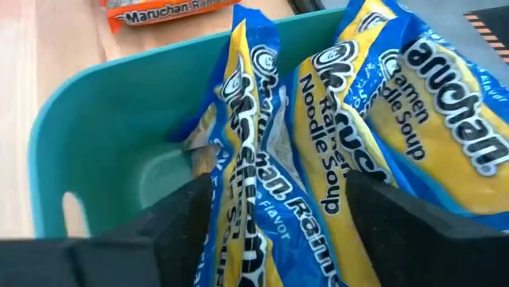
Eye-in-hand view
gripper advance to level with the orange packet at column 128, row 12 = 133 millimeters.
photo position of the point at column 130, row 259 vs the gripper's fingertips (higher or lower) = Lower.
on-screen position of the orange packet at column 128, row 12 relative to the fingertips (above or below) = Above.
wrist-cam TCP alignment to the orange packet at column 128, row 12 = Left: 112 millimeters, up: 82 millimeters.
